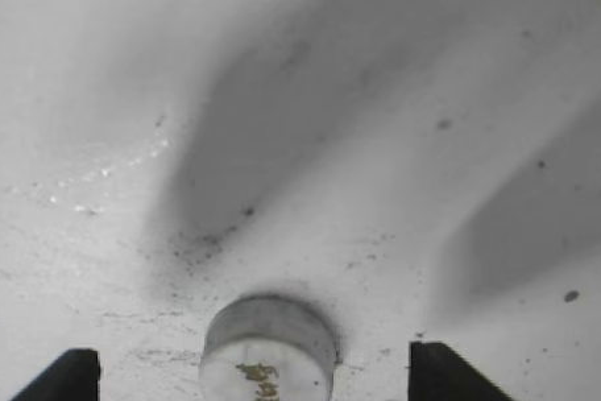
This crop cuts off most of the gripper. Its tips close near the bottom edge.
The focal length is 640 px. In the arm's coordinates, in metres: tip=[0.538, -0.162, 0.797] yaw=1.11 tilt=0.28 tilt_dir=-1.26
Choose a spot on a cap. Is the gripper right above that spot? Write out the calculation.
Cap: at (270, 362)
Going straight down, the gripper lands at: (266, 352)
Offset right in the picture: about 0.001 m
Offset up in the picture: about -0.003 m
Picture right, in the arm's axes = (cos(yaw), sin(yaw)) = (cos(1.11), sin(1.11)) = (0.445, 0.896)
Picture up, in the arm's axes = (-sin(yaw), cos(yaw)) = (-0.896, 0.445)
Move = offset right * picture right + offset up * picture up = 0.001 * (0.445, 0.896) + (-0.003) * (-0.896, 0.445) = (0.003, 0.000) m
Goal = tip + move = (0.538, -0.162) + (0.003, 0.000) = (0.541, -0.162) m
Distance to move = sqrt(0.003^2 + 0.000^2) = 0.003 m
Lined up (within 0.02 m)? 0.003 < 0.02, so yes
